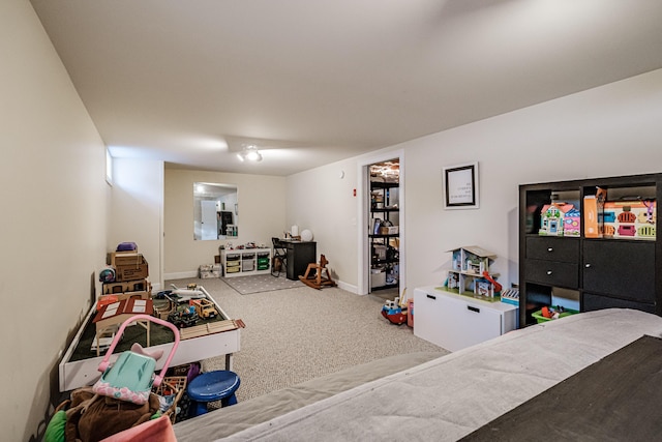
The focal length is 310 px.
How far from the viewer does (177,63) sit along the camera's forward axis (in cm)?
194

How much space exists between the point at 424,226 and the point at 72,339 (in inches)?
137

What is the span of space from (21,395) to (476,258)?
3245 millimetres

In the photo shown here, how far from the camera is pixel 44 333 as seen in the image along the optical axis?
5.28ft

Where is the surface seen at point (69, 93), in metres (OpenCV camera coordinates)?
(-1.84, -0.90, 2.16)

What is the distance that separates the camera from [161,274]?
5.08m

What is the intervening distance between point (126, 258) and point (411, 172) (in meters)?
3.29

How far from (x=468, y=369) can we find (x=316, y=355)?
2166 mm

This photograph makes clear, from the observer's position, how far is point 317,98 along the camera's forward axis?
99.6 inches

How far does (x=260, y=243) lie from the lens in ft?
23.6

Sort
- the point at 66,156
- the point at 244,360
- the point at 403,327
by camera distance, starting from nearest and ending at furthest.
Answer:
1. the point at 66,156
2. the point at 244,360
3. the point at 403,327

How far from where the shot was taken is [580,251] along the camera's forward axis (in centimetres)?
215

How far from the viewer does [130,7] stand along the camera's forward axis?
1.42 m

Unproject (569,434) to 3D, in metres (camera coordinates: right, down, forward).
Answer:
(0.48, 0.43, 0.61)

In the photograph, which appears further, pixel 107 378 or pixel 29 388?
pixel 29 388

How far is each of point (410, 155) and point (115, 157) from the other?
4500mm

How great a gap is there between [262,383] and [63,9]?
99.0 inches

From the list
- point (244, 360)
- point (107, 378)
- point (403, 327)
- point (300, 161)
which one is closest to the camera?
point (107, 378)

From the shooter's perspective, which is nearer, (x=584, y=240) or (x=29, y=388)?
(x=29, y=388)

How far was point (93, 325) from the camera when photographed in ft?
7.79

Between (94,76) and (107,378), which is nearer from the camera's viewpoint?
(107,378)

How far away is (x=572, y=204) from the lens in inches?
95.6

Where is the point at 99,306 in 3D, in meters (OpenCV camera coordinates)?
(-1.56, 0.58, 2.06)
